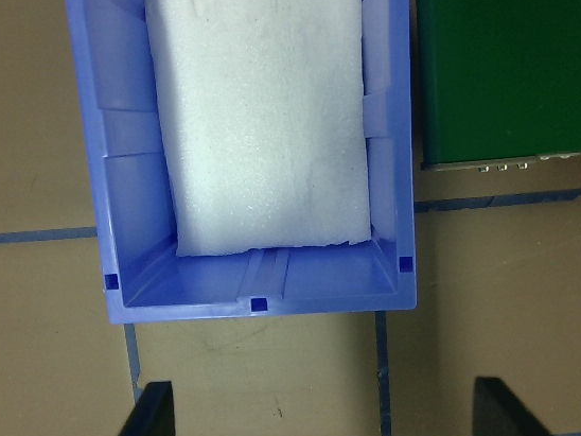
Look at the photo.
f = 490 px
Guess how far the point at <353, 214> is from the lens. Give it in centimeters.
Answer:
Approximately 41 cm.
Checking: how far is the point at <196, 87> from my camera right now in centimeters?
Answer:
That's 40 cm.
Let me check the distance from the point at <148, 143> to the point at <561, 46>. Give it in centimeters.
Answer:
The distance is about 31 cm.
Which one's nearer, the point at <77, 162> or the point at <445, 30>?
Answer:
The point at <445, 30> is closest.
